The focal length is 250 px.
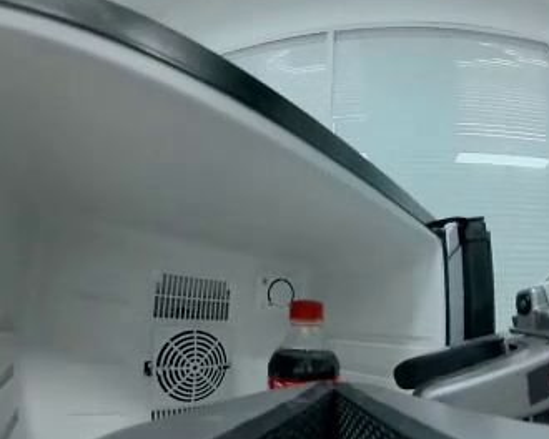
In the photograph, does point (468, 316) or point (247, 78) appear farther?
point (468, 316)

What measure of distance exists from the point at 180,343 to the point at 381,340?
218 mm

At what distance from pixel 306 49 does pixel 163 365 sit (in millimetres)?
1267

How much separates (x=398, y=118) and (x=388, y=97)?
11.0 centimetres

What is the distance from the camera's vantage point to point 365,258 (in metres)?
0.27

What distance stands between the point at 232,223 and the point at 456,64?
1.09 m

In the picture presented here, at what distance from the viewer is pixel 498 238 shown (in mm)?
507

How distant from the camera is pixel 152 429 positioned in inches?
2.50

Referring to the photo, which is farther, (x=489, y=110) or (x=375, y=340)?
(x=489, y=110)

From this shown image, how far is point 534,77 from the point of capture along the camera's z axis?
620 millimetres

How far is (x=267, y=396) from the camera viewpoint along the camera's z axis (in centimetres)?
8.5

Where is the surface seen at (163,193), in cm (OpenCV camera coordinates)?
(-7.4, -1.8, 17.0)

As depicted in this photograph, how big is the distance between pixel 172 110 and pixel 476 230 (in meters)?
0.27

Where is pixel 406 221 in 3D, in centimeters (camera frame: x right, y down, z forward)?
(10.3, -0.1, 18.0)

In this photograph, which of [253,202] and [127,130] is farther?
[253,202]

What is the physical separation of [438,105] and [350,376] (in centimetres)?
88.5

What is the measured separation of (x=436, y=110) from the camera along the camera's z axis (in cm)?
72.1

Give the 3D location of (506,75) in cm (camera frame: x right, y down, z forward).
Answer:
(82.7, -61.1, 66.8)

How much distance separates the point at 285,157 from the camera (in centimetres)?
12.6

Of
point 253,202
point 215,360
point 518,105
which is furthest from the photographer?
point 518,105

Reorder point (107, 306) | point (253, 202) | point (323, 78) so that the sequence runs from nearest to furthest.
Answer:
point (253, 202), point (107, 306), point (323, 78)

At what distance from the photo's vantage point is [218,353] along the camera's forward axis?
0.829 feet

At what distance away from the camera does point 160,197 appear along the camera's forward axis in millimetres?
174
